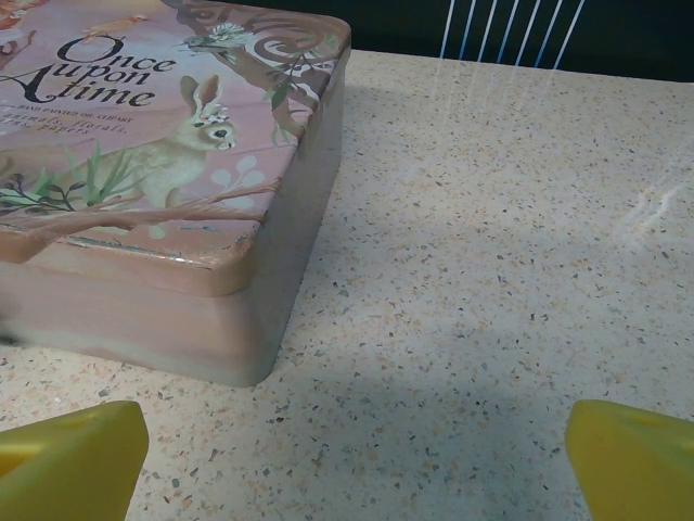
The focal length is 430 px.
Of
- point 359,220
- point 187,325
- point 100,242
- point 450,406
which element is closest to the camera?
point 100,242

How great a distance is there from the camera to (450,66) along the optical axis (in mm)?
385

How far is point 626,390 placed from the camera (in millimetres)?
189

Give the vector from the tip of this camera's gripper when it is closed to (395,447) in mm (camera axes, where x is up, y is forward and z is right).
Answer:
(-38, 75, 17)

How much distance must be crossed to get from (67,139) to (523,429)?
20.6cm

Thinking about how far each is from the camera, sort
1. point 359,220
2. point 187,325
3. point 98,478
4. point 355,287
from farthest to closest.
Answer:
1. point 359,220
2. point 355,287
3. point 187,325
4. point 98,478

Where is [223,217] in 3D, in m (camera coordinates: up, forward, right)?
(0.014, 0.125, -0.037)

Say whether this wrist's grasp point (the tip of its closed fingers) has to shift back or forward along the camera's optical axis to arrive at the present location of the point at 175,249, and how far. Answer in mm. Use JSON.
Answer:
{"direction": "forward", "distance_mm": 24}

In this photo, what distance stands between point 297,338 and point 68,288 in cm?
9.5

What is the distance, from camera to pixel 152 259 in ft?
0.385

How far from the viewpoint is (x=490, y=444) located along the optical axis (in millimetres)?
171

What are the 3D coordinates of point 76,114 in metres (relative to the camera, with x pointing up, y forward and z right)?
(0.056, 0.156, -0.101)

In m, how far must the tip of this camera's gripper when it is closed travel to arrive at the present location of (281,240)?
0.080

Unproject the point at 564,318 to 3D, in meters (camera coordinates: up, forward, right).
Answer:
(-0.027, 0.213, 0.109)

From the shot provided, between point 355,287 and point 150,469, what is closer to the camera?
point 150,469

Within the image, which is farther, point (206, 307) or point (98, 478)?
point (206, 307)

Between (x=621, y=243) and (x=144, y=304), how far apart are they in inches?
10.06

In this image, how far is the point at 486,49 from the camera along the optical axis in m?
0.413

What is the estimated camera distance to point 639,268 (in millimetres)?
237

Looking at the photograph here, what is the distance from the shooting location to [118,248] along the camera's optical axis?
0.384 ft

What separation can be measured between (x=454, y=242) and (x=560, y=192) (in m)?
0.092

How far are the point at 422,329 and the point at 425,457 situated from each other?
0.193ft

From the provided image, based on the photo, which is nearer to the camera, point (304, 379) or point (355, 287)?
point (304, 379)

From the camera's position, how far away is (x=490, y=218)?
0.257m

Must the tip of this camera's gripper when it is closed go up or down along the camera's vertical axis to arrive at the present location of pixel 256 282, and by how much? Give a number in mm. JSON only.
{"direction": "up", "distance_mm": 29}

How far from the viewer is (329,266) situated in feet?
0.742

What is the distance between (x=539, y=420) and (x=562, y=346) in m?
0.042
